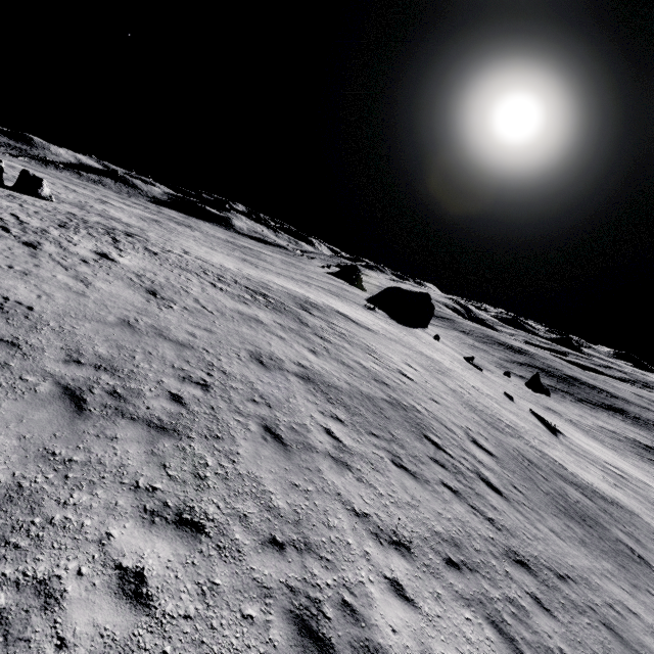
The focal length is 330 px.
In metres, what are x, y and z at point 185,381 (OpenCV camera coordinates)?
(-3.63, 1.40, 8.38)

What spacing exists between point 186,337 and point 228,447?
5215 millimetres

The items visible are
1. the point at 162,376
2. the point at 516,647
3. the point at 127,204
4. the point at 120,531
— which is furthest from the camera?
the point at 127,204

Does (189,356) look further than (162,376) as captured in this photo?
Yes

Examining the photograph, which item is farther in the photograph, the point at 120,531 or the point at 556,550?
the point at 556,550

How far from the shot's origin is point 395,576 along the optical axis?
5758 millimetres

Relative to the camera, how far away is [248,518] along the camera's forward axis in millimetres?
5449

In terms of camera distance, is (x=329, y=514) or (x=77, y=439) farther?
(x=329, y=514)

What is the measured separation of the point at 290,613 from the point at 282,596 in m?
0.23

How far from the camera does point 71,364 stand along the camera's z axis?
7.18 metres

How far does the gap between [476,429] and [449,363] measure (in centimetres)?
1928

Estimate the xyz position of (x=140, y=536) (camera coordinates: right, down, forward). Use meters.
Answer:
(-2.53, 2.85, 4.44)

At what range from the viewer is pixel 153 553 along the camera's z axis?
170 inches

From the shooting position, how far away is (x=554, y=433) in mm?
28094

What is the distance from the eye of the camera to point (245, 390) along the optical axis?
9242 mm

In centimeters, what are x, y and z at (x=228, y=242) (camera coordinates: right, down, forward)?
(-2320, -1984, 7694)

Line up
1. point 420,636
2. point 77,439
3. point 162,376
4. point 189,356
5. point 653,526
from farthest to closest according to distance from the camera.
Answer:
point 653,526 → point 189,356 → point 162,376 → point 77,439 → point 420,636

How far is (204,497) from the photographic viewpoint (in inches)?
215

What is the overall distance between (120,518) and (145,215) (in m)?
74.6

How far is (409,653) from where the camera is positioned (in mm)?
4609

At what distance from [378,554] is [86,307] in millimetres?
10347

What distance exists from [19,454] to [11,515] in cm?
110

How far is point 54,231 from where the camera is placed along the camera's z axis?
1669 centimetres
